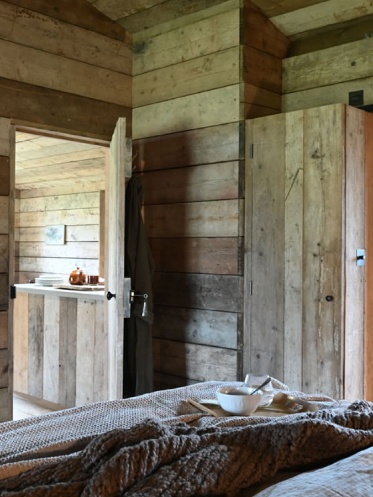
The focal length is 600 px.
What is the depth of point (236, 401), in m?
1.61
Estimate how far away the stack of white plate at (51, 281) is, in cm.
464.8
